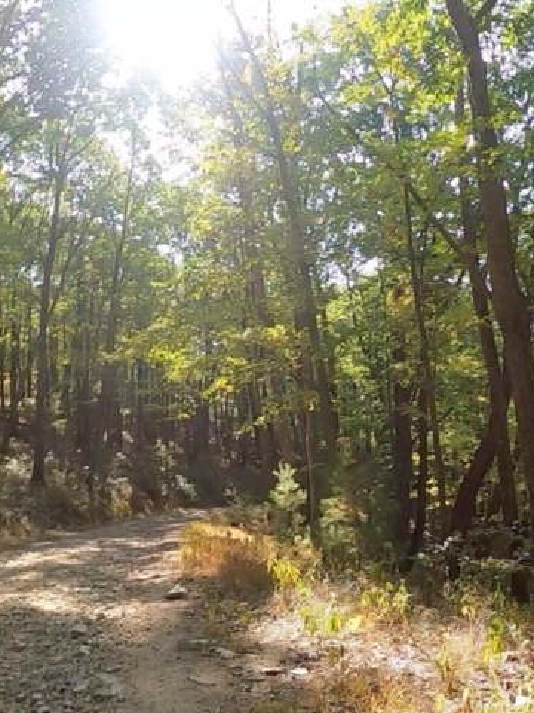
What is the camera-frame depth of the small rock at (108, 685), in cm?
585.4
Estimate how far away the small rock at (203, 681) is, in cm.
591.4
